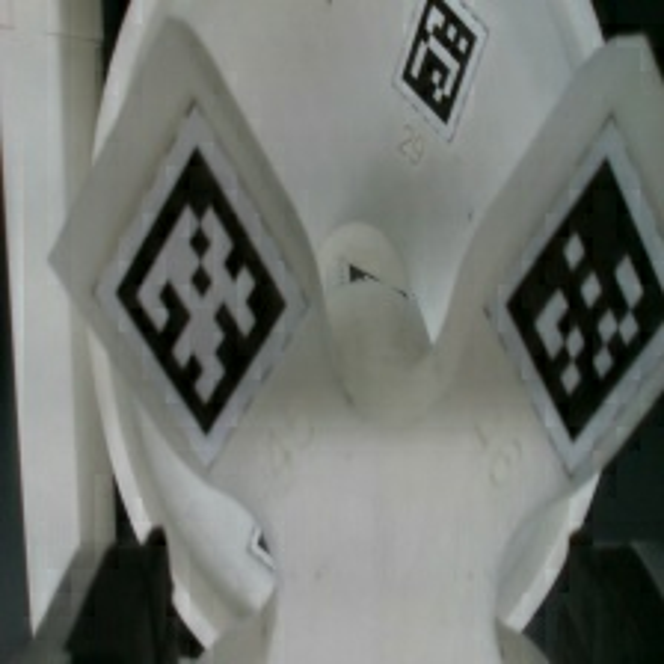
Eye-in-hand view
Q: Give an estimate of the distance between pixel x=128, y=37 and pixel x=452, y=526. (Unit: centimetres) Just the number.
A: 14.2
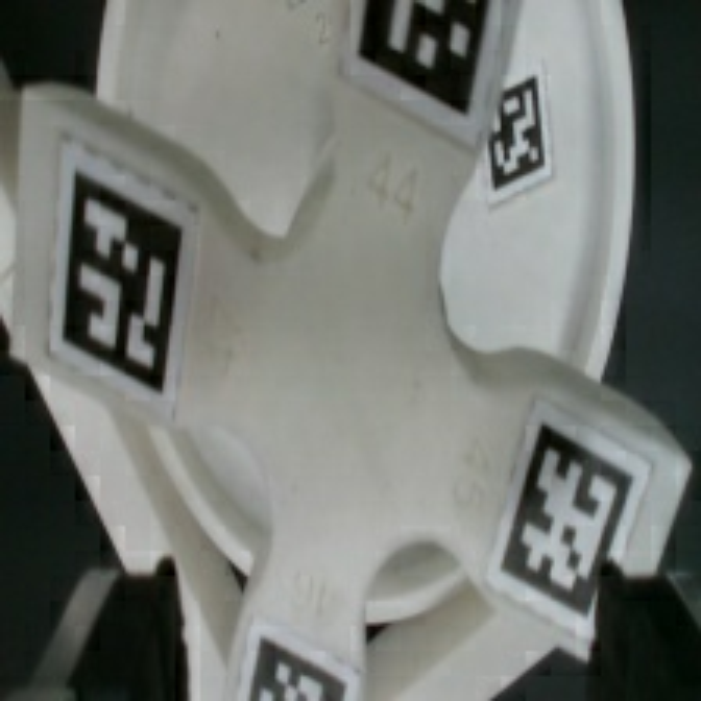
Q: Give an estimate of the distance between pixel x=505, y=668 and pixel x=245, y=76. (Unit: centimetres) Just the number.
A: 17.0
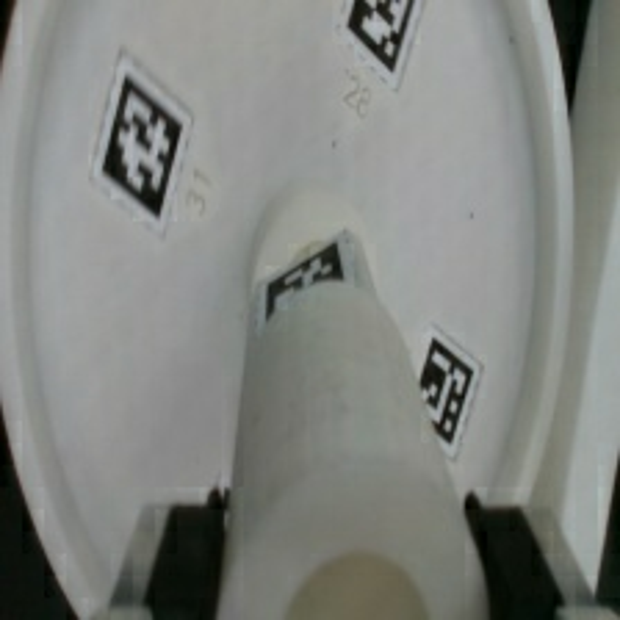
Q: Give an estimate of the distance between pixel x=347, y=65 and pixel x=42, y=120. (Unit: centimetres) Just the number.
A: 10.1
